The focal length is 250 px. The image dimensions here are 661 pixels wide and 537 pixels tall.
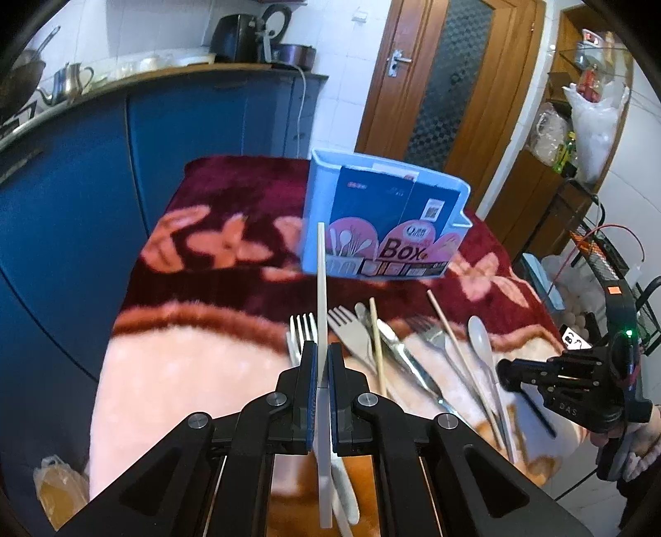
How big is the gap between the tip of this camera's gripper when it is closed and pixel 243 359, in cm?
8.9

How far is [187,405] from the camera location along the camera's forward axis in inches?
5.98

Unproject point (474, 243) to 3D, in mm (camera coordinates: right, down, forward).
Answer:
(257, -67, 383)

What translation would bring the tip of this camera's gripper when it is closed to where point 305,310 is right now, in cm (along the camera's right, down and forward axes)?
(-1.8, -1.0, 9.9)

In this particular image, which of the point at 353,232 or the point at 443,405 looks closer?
the point at 443,405

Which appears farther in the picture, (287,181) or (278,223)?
(287,181)

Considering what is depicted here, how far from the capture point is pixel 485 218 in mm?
1311

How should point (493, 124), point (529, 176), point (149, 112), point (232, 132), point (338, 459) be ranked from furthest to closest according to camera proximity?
1. point (493, 124)
2. point (529, 176)
3. point (232, 132)
4. point (149, 112)
5. point (338, 459)

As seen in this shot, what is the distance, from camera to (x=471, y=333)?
235mm

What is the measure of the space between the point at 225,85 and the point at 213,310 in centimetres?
72.9

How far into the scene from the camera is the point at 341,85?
116.3cm

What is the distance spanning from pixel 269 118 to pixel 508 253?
4.087 ft

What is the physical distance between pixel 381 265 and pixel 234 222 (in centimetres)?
18.6

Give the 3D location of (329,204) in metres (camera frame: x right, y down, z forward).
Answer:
(0.004, -0.068, 0.214)

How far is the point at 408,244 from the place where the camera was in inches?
9.66

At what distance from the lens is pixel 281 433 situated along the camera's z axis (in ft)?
0.220

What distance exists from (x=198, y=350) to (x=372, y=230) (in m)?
0.185

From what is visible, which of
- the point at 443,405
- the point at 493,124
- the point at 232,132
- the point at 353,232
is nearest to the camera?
the point at 443,405

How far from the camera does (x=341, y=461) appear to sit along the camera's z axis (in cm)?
14.7

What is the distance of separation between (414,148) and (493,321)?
4.489 ft

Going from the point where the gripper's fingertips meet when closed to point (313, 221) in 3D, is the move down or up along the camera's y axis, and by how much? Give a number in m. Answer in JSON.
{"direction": "up", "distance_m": 0.091}

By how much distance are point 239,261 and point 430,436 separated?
258 millimetres

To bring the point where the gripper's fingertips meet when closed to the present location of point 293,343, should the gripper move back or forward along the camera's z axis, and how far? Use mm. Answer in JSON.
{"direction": "forward", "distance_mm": 71}

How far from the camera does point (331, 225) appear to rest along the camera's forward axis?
0.746 feet

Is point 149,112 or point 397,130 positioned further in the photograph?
point 397,130

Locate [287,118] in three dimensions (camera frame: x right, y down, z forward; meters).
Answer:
(-0.179, -0.791, 1.040)

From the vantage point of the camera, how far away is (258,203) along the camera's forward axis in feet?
1.120
